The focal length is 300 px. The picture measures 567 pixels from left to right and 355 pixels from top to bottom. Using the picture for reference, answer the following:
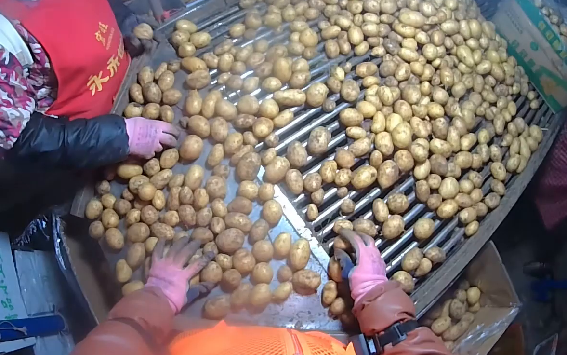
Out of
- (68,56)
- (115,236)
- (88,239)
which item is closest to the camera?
(68,56)

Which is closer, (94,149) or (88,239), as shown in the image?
(94,149)

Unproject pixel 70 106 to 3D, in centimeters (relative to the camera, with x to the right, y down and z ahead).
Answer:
(-44.8, -15.7, 49.9)

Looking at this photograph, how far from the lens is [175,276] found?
0.526 metres

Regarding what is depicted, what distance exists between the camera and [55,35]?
378 millimetres

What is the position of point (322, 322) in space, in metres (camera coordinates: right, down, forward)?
(0.087, 0.305, 0.574)

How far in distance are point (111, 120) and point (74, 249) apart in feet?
1.360

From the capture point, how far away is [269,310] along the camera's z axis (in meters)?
0.575

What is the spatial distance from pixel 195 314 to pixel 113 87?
21.71 inches

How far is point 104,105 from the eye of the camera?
58.9cm

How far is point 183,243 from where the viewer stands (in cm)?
56.0

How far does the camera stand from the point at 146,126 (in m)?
0.574

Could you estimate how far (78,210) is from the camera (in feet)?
1.876

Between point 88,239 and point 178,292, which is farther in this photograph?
point 88,239

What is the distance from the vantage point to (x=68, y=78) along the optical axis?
0.444 m

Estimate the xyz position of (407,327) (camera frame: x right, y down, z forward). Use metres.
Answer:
(0.208, 0.241, 0.410)

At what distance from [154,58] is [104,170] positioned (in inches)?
14.07

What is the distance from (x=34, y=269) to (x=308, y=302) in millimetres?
933

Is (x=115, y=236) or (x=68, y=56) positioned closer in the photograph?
(x=68, y=56)

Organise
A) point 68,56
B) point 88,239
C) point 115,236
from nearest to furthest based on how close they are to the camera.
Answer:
point 68,56 → point 115,236 → point 88,239

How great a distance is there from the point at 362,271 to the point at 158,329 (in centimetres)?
37.1

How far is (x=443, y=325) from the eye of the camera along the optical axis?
650 mm

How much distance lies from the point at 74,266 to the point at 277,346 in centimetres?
63.2
